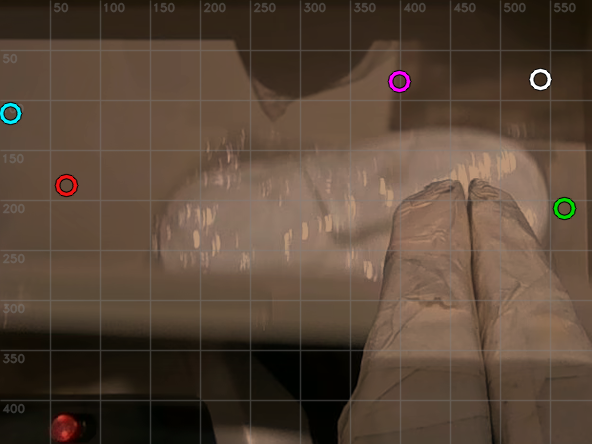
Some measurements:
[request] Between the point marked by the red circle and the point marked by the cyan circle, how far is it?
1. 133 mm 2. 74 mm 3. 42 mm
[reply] 2
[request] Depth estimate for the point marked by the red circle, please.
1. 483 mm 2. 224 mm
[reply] 1
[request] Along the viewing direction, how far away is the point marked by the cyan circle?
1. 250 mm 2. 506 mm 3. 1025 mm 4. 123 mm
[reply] 2
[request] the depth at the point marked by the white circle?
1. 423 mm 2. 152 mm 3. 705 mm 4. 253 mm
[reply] 1
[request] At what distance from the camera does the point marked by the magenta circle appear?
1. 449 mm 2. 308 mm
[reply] 1
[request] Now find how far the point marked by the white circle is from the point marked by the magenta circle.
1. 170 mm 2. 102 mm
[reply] 2
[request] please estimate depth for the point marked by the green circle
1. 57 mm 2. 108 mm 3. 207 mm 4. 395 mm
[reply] 4
